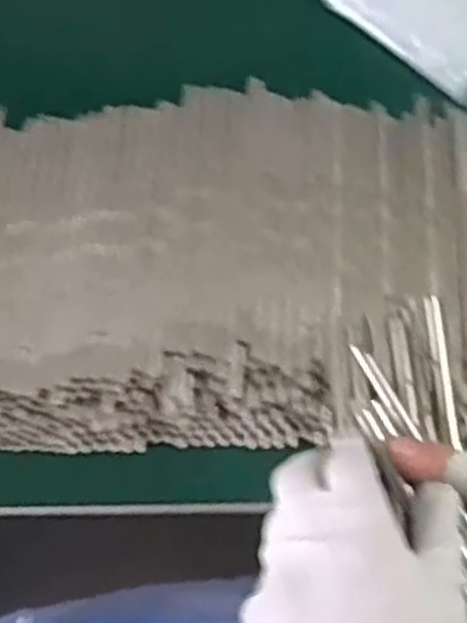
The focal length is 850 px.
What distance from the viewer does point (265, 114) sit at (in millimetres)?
635

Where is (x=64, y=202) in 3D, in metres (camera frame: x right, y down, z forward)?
(-0.120, -0.079, 0.621)

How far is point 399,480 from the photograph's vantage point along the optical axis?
378mm

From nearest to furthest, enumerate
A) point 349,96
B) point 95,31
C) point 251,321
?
point 251,321 → point 349,96 → point 95,31

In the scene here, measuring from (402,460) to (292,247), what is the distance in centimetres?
25.2

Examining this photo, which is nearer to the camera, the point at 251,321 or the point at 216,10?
the point at 251,321

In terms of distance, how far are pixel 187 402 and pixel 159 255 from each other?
10.4cm

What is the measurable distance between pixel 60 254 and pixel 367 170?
0.228m

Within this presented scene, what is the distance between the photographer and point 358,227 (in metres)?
0.606

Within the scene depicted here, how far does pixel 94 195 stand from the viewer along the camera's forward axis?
2.047ft

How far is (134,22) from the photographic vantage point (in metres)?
0.715

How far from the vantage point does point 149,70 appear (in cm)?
67.5

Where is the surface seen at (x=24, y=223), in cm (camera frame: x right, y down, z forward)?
(-14.6, -6.3, 61.4)

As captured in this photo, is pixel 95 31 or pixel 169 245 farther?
pixel 95 31

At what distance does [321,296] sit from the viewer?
585mm

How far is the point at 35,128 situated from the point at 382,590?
1.478 ft

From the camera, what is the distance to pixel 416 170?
2.059 ft

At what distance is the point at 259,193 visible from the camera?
2.015 ft

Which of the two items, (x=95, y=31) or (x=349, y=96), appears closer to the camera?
(x=349, y=96)

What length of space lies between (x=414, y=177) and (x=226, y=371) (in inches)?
7.96

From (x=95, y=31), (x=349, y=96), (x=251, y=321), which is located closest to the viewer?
(x=251, y=321)

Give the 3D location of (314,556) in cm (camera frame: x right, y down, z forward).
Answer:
(3.1, 9.3, 33.0)

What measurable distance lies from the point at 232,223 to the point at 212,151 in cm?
6.2
